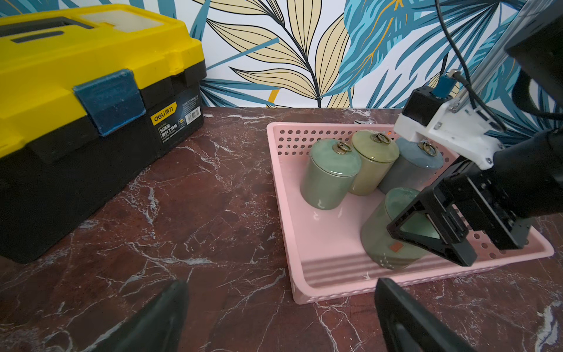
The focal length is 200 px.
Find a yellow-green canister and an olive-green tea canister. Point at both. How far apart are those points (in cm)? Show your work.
Yellow-green canister: at (390, 252), depth ≈ 26.1 cm
Olive-green tea canister: at (335, 162), depth ≈ 28.5 cm
Offset across the image ≈ 13.1 cm
Depth offset = 28.5 − 26.1 = 2.4 cm
Straight-line distance = √(offset across the image² + depth offset²) = √(13.1² + 2.4²) = 13.3 cm
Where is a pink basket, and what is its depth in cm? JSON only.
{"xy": [333, 270], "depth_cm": 27.6}
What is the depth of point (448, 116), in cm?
19.2
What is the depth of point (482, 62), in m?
0.629
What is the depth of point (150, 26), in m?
0.287
